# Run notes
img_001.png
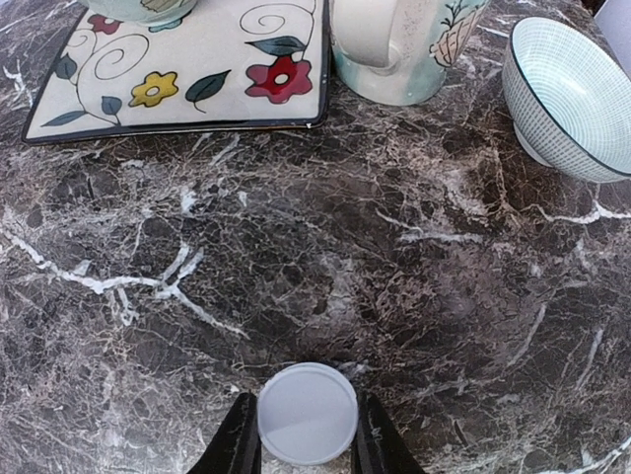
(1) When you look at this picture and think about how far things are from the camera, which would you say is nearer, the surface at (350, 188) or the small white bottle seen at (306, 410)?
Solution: The small white bottle seen at (306, 410).
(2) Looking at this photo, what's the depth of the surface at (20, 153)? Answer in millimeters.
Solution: 188 mm.
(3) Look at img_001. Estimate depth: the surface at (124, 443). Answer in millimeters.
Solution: 137 mm.
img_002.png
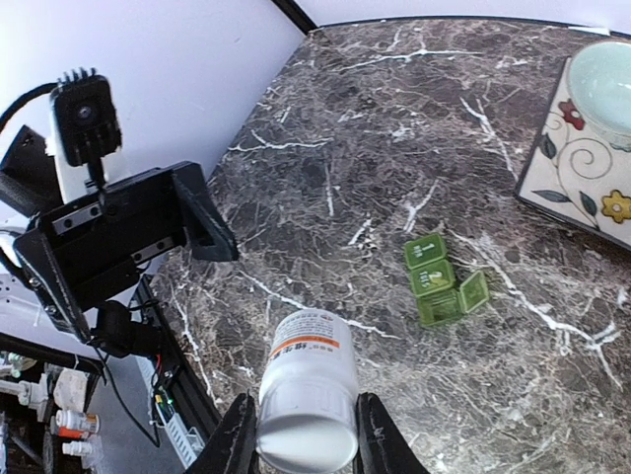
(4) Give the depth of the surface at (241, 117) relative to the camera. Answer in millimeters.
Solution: 740 mm.
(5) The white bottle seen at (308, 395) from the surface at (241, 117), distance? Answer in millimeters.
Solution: 747 mm.
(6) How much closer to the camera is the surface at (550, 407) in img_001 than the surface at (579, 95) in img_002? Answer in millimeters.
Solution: 77 mm.
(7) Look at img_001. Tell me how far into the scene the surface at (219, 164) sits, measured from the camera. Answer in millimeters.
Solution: 179 mm.
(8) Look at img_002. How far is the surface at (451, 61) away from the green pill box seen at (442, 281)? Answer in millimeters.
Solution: 322 mm.
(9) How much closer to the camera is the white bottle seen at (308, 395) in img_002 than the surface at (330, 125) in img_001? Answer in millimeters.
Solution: 102 mm.
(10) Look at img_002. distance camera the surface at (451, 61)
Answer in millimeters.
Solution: 405 mm.
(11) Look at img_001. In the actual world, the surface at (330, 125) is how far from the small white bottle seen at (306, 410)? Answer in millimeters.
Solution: 150 mm.
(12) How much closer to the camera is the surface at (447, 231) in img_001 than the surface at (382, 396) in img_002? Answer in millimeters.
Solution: 139 mm.
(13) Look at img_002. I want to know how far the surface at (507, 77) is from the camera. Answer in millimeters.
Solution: 339 mm.
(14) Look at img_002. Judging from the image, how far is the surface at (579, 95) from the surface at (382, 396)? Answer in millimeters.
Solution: 343 mm.
